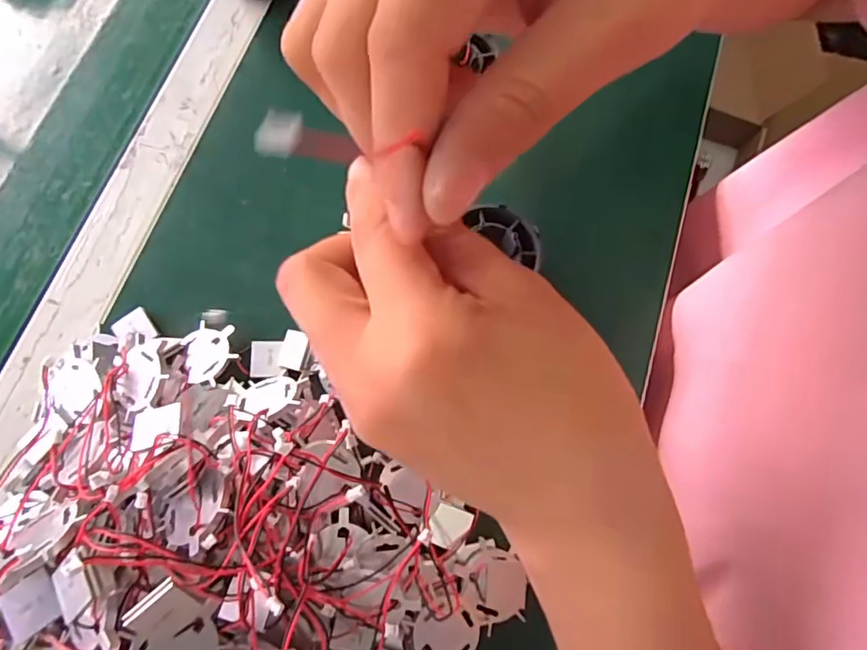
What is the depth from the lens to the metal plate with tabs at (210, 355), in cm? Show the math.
Edges: (210, 328), (210, 384)
Physical size parallel to the image plane ~ 3.0 cm
Size in the image = 384 - 328 = 56 px
Focal length ~ 520 px
Depth = focal length * physical size / size in the image = 520 * 3.0 / 56 = 27.9 cm
